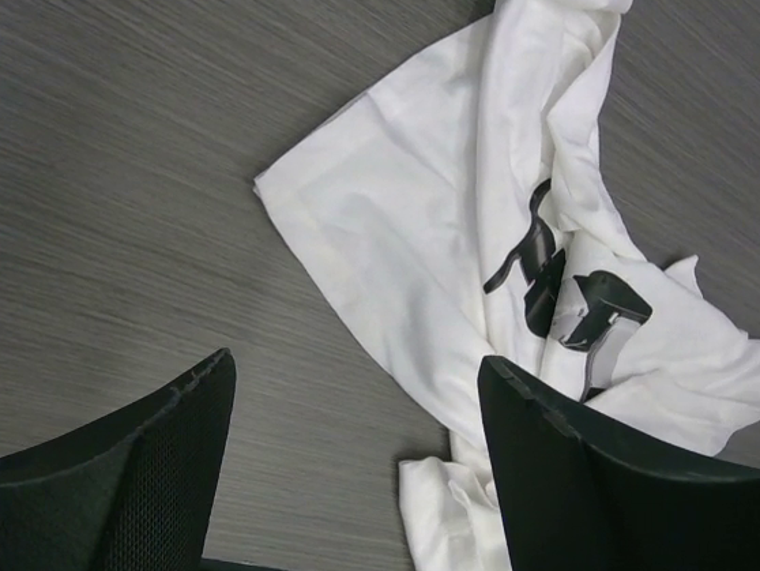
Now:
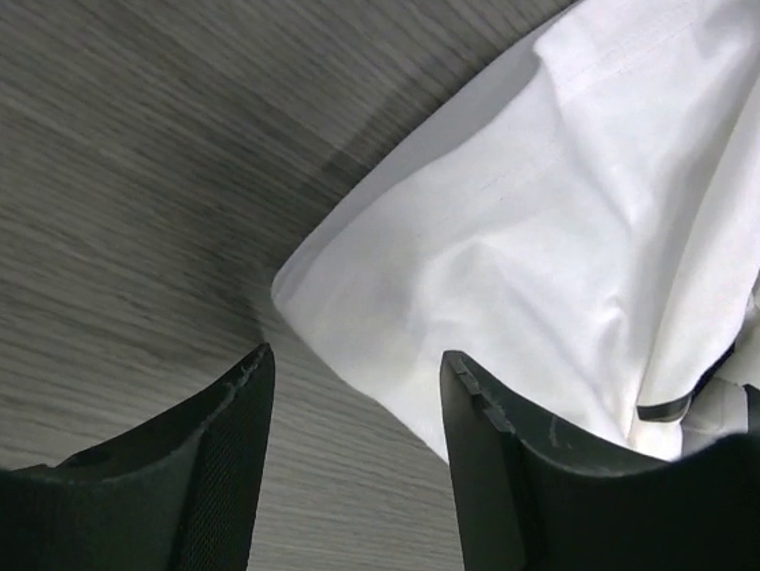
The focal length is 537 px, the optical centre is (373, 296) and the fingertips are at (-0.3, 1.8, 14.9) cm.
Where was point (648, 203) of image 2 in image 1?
[455, 170]
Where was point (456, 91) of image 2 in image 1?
[332, 113]
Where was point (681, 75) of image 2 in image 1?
[445, 105]
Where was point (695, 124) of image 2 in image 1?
[463, 128]
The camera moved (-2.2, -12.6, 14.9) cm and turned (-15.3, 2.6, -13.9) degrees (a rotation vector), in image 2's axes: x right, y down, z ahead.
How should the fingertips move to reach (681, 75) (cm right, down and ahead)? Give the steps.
In image 1: (445, 105)
Lens distortion: small
Corrected for the turn = (445, 105) rotated by (15.3, -2.6, 13.9) degrees = (497, -50)
Shift in x = 497 − 681 = -184 px
Pixels from centre = 497 − 373 = 124 px
Depth = (focal length × move right − pixels from centre × move ahead) ÷ shift = (537 × (-2.2) − 124 × 14.9) ÷ (-184) = (-1181.4 − 1847.6) ÷ (-184) = -3029 ÷ (-184) = 16.5 cm
Right of the camera ≈ 9.6 cm
Down from the camera ≈ -6.9 cm
From the fingertips = (right, down, depth) − fingertips = (9.6, -6.9, 16.5) − (-0.3, 1.8, 14.9) = (9.9, -8.7, 1.6) cm
Between the fingers? no
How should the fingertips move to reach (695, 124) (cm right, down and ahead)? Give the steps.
In image 1: (463, 128)
Lens distortion: small
Corrected for the turn = (463, 128) rotated by (15.3, -2.6, 13.9) degrees = (509, -16)
Shift in x = 509 − 695 = -186 px
Pixels from centre = 509 − 373 = 136 px
Depth = (focal length × move right − pixels from centre × move ahead) ÷ shift = (537 × (-2.2) − 136 × 14.9) ÷ (-186) = (-1181.4 − 2026.4) ÷ (-186) = -3207.8 ÷ (-186) = 17.2 cm
Right of the camera = (x − centre x) × depth ÷ focal length = (695 − 373) × 17.2 ÷ 537 = 10.3 cm
Down from the camera = (y − centre y) × depth ÷ focal length = (124 − 296) × 17.2 ÷ 537 = -5.5 cm
From the fingertips = (right, down, depth) − fingertips = (10.3, -5.5, 17.2) − (-0.3, 1.8, 14.9) = (10.6, -7.3, 2.3) cm
Between the fingers? no
